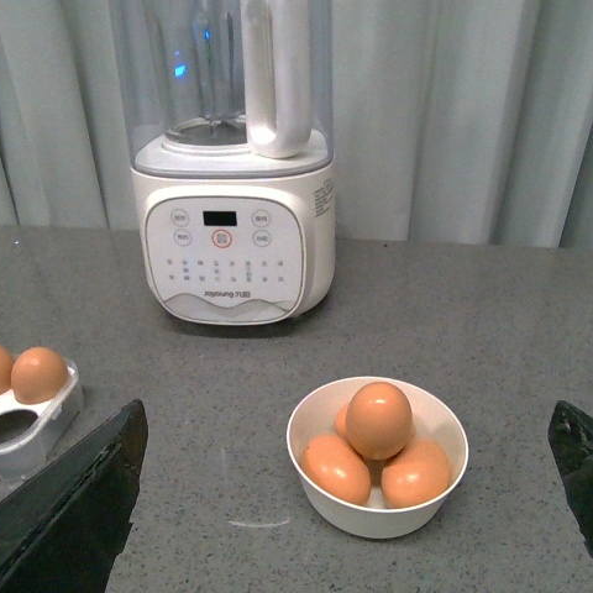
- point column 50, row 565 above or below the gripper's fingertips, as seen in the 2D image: below
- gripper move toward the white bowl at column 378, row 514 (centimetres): right 3.8, down 17.7, forward 10.8
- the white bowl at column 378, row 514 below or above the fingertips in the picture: below
